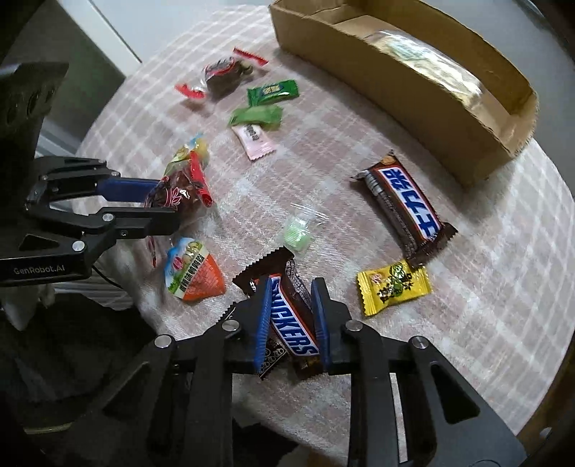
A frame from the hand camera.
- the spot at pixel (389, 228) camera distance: 13.7 cm.
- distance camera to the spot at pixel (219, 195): 15.8 cm.
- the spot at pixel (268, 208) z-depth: 15.1 cm.
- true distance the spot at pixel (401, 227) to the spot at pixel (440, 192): 5.3 cm.
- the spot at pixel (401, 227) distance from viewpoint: 12.5 cm.
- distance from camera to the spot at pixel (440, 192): 13.8 cm.
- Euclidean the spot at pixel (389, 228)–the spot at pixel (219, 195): 12.3 cm.
